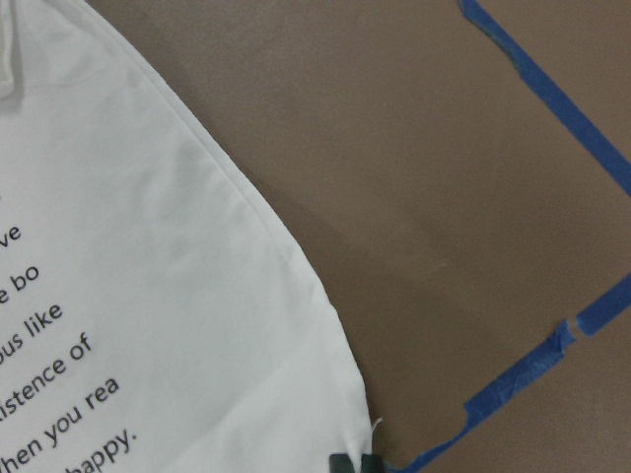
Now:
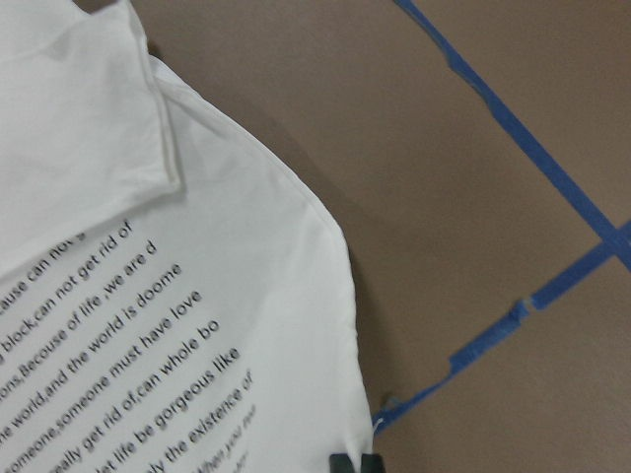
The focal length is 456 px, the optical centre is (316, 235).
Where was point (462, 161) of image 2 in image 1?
[481, 132]
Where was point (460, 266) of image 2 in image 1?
[480, 273]
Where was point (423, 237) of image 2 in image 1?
[428, 234]
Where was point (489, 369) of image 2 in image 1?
[522, 420]
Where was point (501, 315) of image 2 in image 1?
[537, 343]
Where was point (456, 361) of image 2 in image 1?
[475, 408]
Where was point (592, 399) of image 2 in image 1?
out of view
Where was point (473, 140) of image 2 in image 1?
[495, 105]
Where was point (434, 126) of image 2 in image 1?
[442, 86]
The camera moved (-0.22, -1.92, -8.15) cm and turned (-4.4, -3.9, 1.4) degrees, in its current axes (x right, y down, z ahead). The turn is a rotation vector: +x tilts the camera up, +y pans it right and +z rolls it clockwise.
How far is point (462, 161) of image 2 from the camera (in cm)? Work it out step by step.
Same point in image 1: (481, 132)
Lens distortion: small
With the camera's turn undone = (481, 132) rotated by (4.4, 3.9, -1.4) degrees = (518, 86)
Shift in y = 86 − 161 = -75 px
Pixels from centre = 86 − 235 = -149 px
Depth = (focal length × move down − pixels from centre × move ahead) ÷ shift = (456 × (-1.92) − (-149) × (-8.15)) ÷ (-75) = (-875.52 − 1214.35) ÷ (-75) = -2089.87 ÷ (-75) = 27.9 cm
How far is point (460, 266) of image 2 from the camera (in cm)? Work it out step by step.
Same point in image 1: (480, 273)
Lens distortion: small
With the camera's turn undone = (480, 273) rotated by (4.4, 3.9, -1.4) degrees = (516, 234)
Shift in x = 516 − 460 = 56 px
Pixels from centre = 516 − 316 = 200 px
Depth = (focal length × move right − pixels from centre × move ahead) ÷ shift = (456 × (-0.22) − 200 × (-8.15)) ÷ 56 = (-100.32 − (-1630)) ÷ 56 = 1529.68 ÷ 56 = 27.3 cm
